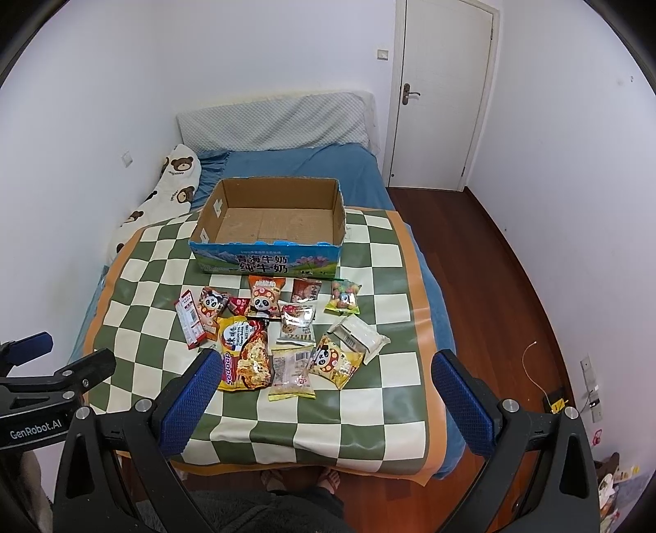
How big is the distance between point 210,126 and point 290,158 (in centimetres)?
78.3

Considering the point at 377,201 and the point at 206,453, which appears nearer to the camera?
the point at 206,453

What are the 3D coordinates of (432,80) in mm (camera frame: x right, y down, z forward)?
(862, -1599, 1440)

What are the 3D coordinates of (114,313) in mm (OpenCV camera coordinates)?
(-555, 93, 485)

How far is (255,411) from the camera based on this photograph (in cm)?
41.1

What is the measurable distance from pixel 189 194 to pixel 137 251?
3.134 feet

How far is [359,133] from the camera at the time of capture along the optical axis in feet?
5.897

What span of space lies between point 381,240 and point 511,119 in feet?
6.249

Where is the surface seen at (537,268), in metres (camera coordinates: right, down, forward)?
(1.598, -0.073, 1.415)

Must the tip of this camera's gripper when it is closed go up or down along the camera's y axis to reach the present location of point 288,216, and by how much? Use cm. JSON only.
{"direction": "up", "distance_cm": 21.6}

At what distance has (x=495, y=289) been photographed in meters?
1.568

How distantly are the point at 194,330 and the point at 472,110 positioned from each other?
2519 mm

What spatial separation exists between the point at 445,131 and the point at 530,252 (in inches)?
50.54

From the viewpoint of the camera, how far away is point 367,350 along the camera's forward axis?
47.8cm

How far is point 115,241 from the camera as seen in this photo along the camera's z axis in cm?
102.3

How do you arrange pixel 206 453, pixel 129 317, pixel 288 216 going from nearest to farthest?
pixel 206 453 < pixel 129 317 < pixel 288 216

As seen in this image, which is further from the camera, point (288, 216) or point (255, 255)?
point (288, 216)

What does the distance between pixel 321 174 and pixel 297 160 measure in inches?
11.59

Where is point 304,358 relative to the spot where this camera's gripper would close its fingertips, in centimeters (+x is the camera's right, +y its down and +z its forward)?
(-4.2, 11.9, 34.1)

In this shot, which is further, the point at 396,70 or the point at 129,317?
the point at 396,70

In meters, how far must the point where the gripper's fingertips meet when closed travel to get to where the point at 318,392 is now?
0.356

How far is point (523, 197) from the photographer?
146.3cm

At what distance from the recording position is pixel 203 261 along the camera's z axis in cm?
55.0

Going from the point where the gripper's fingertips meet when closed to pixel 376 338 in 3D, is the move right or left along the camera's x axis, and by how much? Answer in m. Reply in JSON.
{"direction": "right", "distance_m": 0.100}

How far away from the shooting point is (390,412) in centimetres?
39.8

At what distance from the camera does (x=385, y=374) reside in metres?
0.453

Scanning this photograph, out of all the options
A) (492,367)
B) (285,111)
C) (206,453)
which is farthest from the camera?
(285,111)
